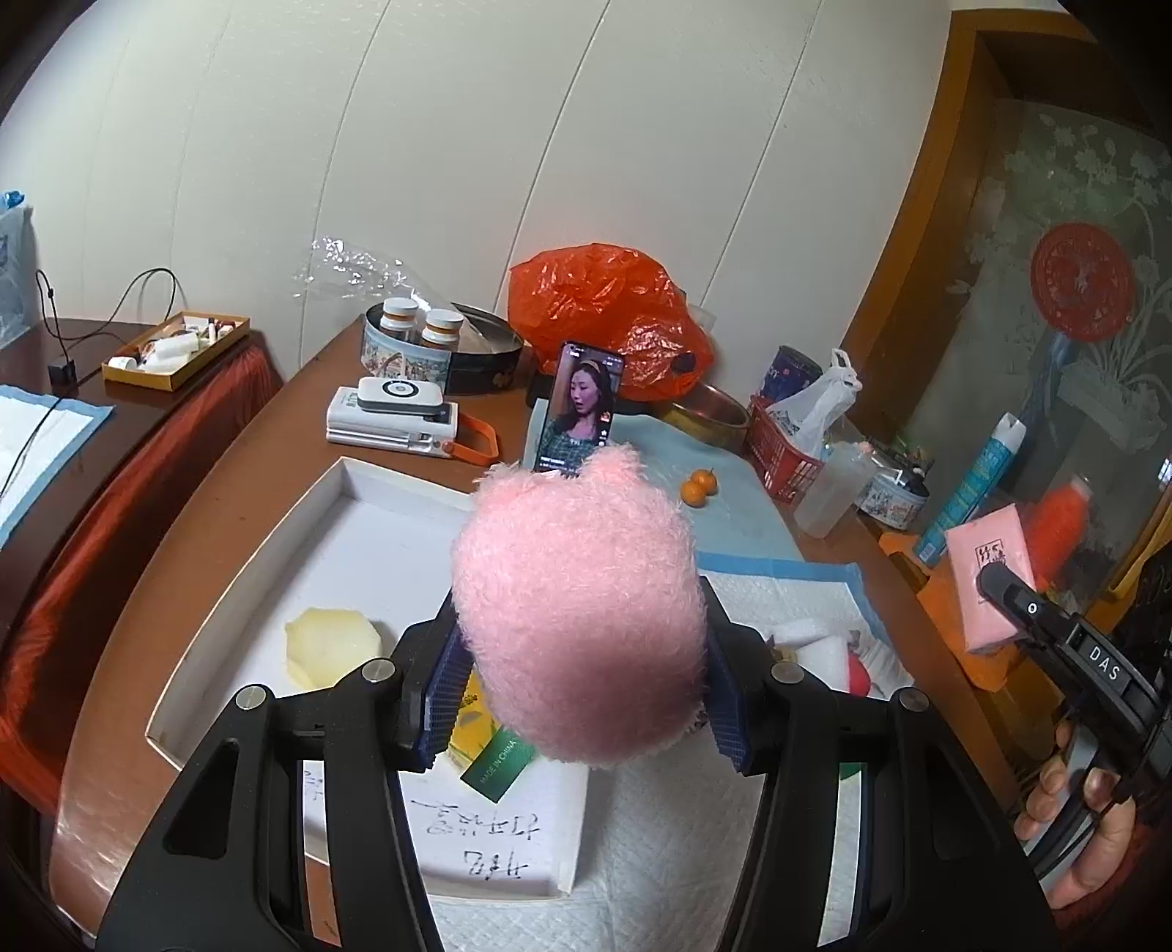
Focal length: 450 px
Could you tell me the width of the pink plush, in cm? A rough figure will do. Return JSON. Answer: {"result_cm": 5}
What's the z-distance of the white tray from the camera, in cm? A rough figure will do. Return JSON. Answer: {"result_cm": 36}
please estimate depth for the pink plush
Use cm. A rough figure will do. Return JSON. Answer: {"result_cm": 8}
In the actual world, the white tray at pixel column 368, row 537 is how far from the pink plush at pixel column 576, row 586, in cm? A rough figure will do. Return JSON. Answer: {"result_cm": 33}
